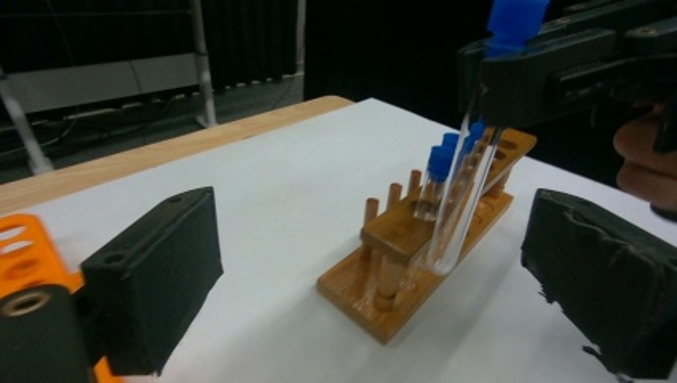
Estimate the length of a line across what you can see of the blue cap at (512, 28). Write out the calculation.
Physical size ~ 1.5 cm
Edges: (489, 28), (538, 28)
Apparent size = 538 - 489 = 49 px
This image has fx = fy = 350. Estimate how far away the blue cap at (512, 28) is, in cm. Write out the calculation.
Depth = focal length * physical size / apparent size = 350 * 1.5 / 49 = 10.7 cm
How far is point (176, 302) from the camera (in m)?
0.075
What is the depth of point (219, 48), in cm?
216.6
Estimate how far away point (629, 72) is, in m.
0.108
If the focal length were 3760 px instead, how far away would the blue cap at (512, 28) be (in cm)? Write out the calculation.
Depth = focal length * physical size / apparent size = 3760 * 1.5 / 49 = 115.1 cm
